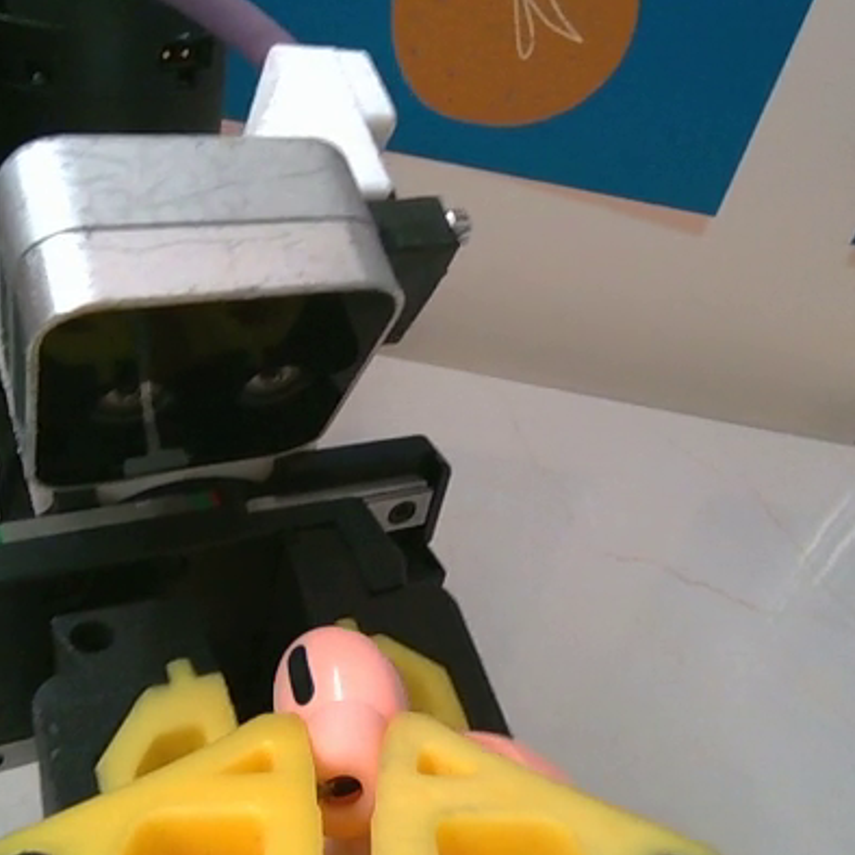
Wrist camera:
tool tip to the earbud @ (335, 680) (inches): 0.5
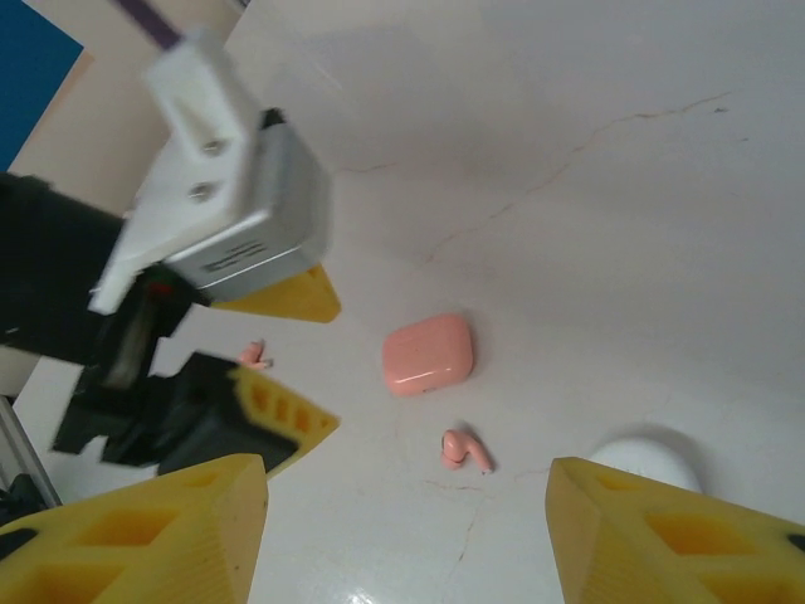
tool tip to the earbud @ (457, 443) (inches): 7.3
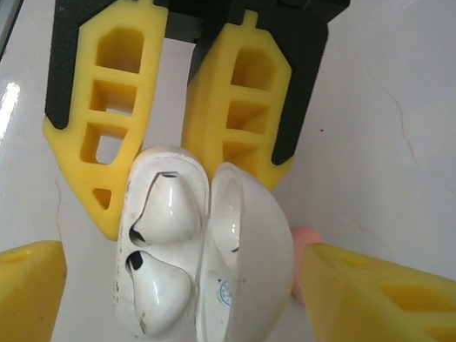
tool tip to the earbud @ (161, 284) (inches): 0.7
